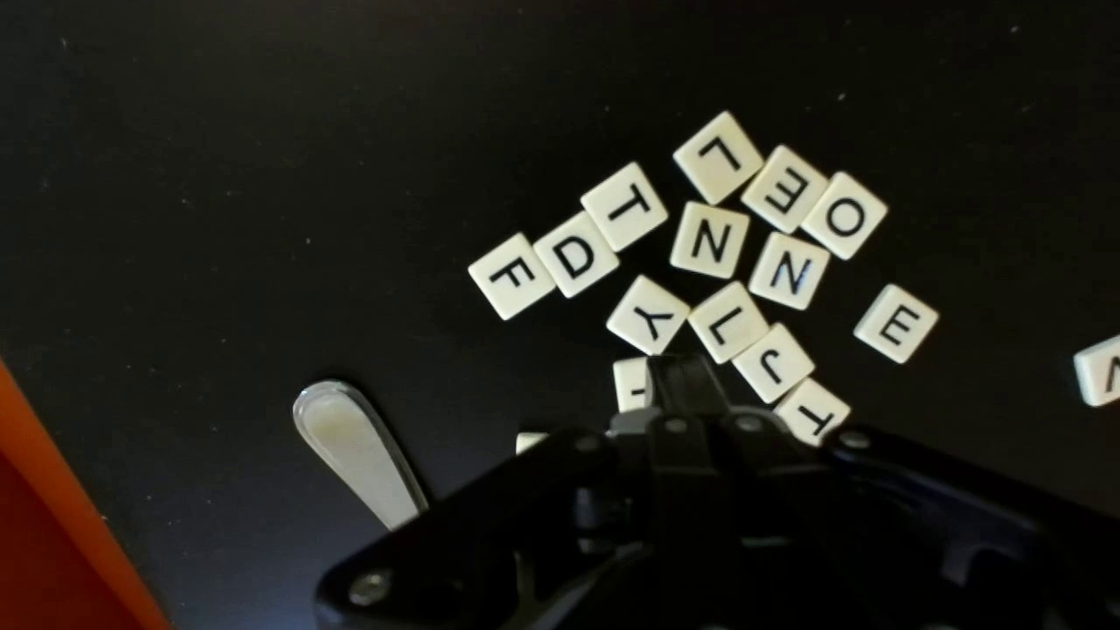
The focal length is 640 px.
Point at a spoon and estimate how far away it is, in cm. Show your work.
Location: (354, 451)
Edge pixels: (336, 474), (388, 429)
Size in the image = √((388 − 336)² + (474 − 429)²) = 69 px
Real size ≈ 2.2 cm
Depth = focal length × real size ÷ size in the image = 640 × 2.2 ÷ 69 = 20.4 cm
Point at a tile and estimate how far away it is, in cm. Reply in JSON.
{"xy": [627, 384], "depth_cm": 19.5}
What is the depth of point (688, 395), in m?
0.144
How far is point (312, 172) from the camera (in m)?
0.176
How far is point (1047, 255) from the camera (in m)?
0.193
